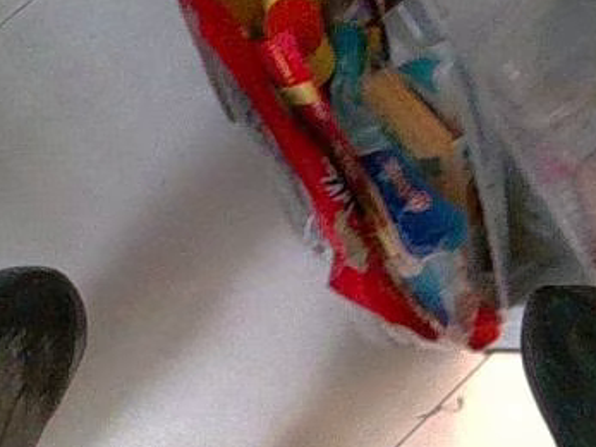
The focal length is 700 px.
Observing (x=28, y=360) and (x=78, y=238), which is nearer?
(x=28, y=360)

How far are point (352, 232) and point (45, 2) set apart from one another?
450 mm

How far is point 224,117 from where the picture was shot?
27.26 inches

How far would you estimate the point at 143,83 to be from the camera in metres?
0.69

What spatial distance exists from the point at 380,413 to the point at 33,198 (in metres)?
0.40

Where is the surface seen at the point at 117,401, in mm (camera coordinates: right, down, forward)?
(-173, 170, 648)

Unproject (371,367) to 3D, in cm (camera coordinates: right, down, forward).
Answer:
(7.1, 14.0, 67.9)

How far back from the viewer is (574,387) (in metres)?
0.09

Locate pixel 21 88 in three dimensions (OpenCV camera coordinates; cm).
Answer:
(-27.4, -13.4, 67.9)

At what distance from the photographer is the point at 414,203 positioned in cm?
43.0

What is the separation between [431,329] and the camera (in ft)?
1.62

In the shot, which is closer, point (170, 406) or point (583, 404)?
point (583, 404)

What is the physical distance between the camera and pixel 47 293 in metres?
0.08

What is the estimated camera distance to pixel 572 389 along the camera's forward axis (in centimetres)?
9.0

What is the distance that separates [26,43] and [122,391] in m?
0.36

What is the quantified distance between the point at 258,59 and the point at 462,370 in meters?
0.42

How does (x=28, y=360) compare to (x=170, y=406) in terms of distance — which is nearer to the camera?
(x=28, y=360)

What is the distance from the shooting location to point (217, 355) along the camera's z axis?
664 mm

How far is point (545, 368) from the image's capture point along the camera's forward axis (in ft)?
0.32

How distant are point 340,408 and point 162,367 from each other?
0.18 metres

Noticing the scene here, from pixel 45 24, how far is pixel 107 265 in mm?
250
